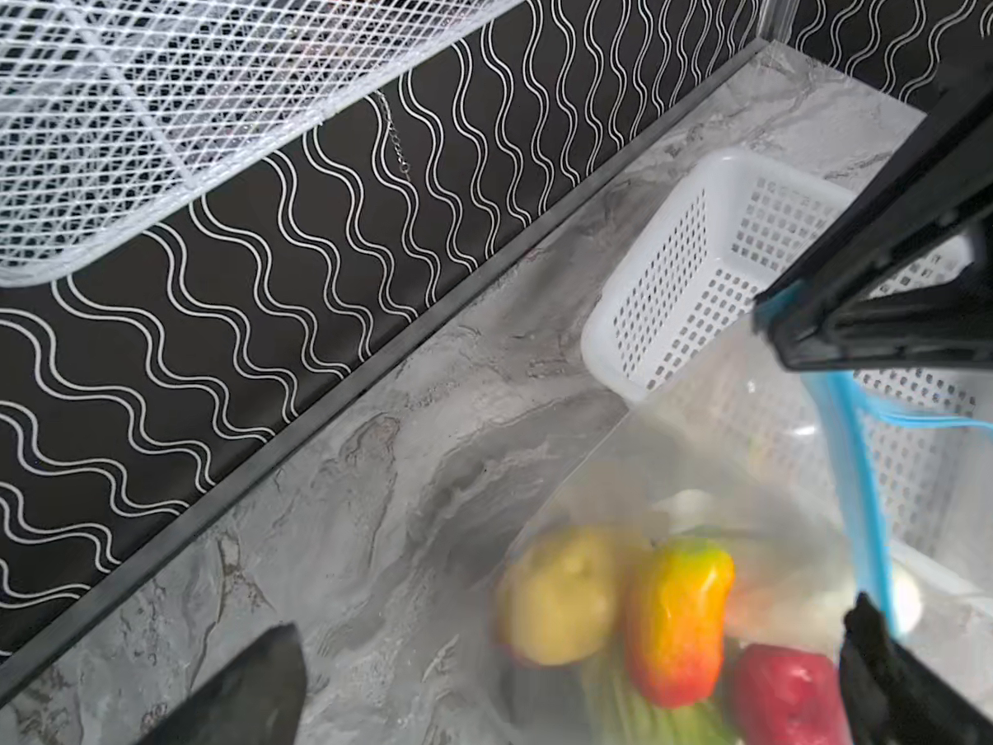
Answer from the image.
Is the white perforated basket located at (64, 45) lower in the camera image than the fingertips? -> No
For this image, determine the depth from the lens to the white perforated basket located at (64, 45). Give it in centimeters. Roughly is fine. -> 15 centimeters
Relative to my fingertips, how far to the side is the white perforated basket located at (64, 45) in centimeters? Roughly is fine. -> Left 14 centimeters
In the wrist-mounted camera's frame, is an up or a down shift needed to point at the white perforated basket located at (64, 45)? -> Up
